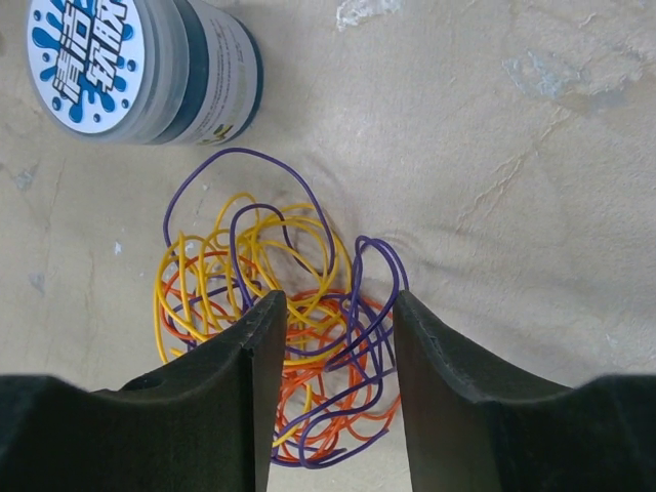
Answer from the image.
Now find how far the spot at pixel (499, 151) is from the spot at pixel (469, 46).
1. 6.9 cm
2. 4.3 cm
2.
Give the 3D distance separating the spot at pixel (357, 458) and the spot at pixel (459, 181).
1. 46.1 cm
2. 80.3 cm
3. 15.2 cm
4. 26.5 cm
3.
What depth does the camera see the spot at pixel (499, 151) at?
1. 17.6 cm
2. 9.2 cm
1.
